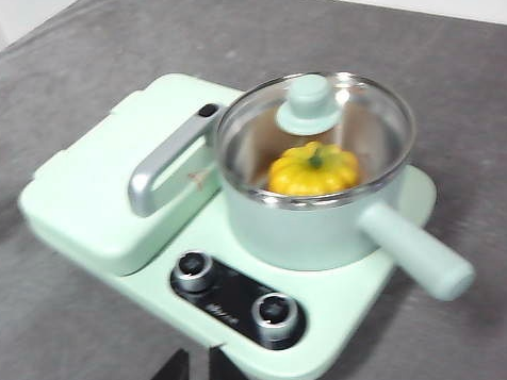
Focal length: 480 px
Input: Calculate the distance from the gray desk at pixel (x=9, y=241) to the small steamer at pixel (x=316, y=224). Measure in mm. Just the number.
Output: 385
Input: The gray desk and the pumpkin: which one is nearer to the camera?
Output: pumpkin
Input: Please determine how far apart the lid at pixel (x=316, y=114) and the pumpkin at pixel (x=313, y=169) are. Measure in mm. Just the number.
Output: 54
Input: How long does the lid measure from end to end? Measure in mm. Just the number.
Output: 155
